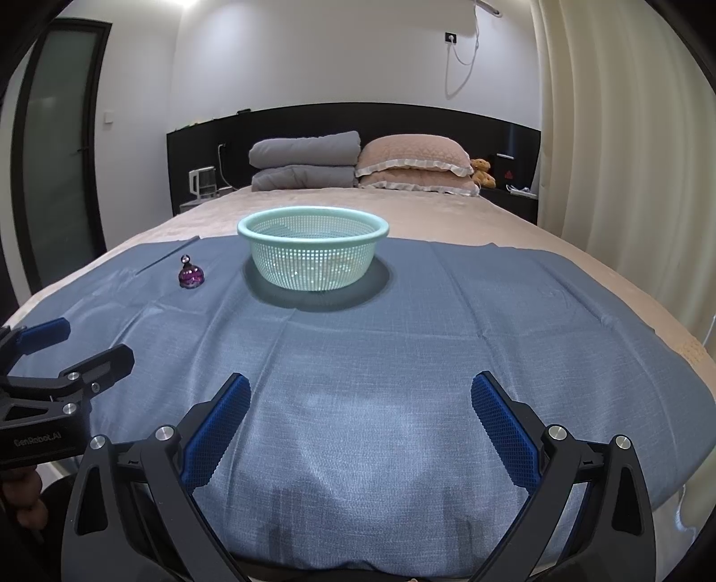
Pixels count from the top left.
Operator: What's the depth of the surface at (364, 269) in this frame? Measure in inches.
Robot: roughly 14.1 in
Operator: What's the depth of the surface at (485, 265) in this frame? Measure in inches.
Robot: roughly 16.6 in
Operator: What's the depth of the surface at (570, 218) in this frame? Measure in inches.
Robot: roughly 44.3 in
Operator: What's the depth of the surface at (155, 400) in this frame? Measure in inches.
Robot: roughly 6.9 in
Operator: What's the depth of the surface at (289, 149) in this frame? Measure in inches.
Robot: roughly 51.6 in
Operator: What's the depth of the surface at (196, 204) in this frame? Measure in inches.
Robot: roughly 60.1 in
